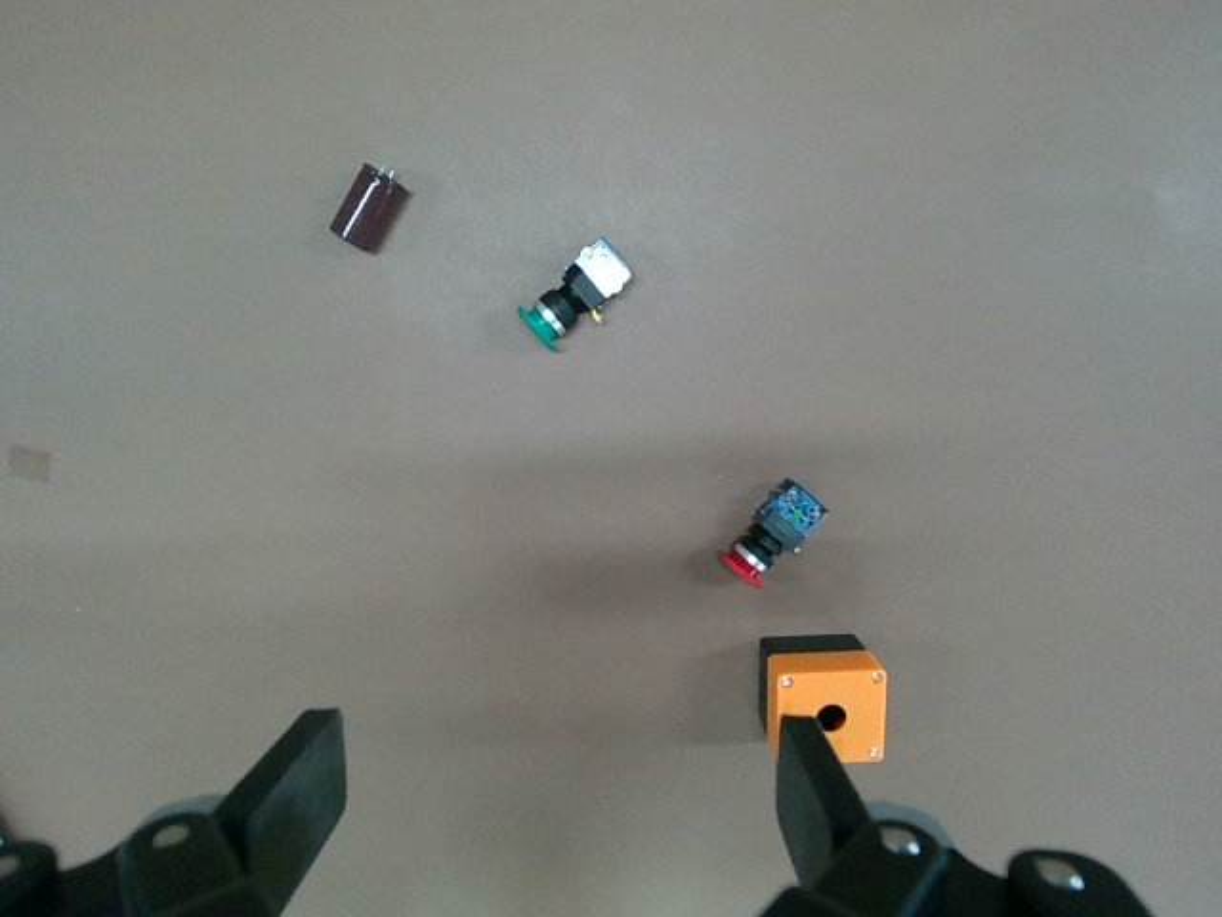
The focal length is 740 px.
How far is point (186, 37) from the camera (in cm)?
49.1
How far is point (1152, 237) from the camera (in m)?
0.52
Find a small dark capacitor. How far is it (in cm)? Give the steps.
Location: (375, 199)
Edges: (351, 242), (391, 170)
Apparent span = √((391 − 351)² + (242 − 170)²) = 82 px
Physical span ≈ 5.4 cm
Distance from the camera = focal length × physical span ÷ apparent span = 740 × 5.4 ÷ 82 = 48.7 cm
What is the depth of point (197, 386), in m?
0.53
